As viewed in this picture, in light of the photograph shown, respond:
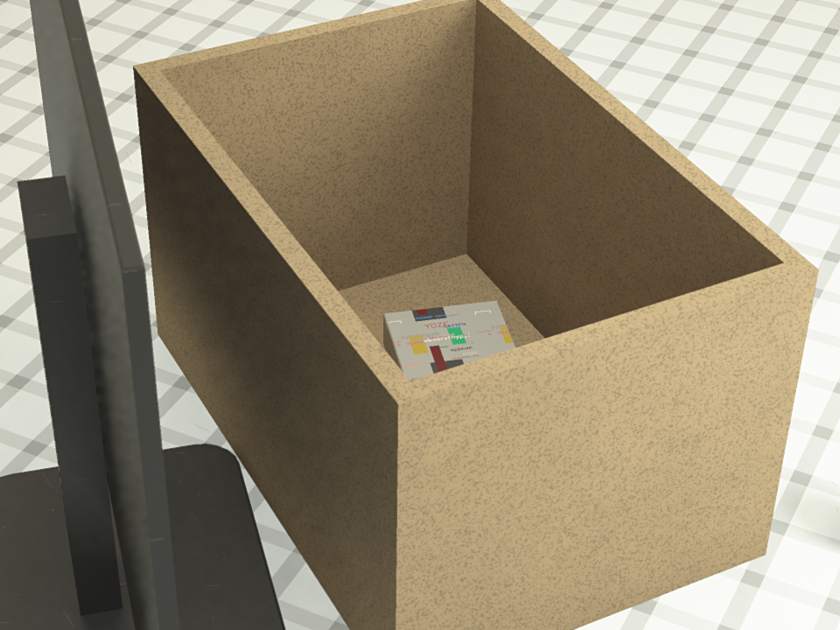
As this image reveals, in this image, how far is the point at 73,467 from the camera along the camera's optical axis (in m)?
0.98

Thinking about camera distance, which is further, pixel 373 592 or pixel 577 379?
pixel 373 592

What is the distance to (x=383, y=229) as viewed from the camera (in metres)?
1.31

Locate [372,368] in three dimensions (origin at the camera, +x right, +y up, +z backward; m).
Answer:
(-0.024, -0.027, -0.901)

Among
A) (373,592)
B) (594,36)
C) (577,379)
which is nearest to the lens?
(577,379)

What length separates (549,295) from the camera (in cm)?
125.1

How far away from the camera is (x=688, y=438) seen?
100.5 cm

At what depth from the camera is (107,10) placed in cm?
167.4

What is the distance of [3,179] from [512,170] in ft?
1.46

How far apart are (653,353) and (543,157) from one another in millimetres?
287

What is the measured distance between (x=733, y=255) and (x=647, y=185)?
9.0 cm

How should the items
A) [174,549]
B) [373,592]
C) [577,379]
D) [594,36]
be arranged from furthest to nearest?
[594,36] > [174,549] > [373,592] > [577,379]

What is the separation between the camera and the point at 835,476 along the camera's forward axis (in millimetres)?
1168

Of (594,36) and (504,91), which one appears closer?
(504,91)

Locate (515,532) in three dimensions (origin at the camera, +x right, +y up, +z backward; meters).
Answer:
(0.053, -0.120, -0.979)

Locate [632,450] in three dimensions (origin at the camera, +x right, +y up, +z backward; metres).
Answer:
(0.118, -0.075, -0.987)

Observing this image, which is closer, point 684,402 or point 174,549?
point 684,402

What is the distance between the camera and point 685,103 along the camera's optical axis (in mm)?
1553

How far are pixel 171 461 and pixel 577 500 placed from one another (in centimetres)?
30.0

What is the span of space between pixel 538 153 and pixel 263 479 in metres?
0.29

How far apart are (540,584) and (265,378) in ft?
0.68

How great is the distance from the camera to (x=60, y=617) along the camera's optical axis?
1044 mm

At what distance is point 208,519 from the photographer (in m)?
1.11
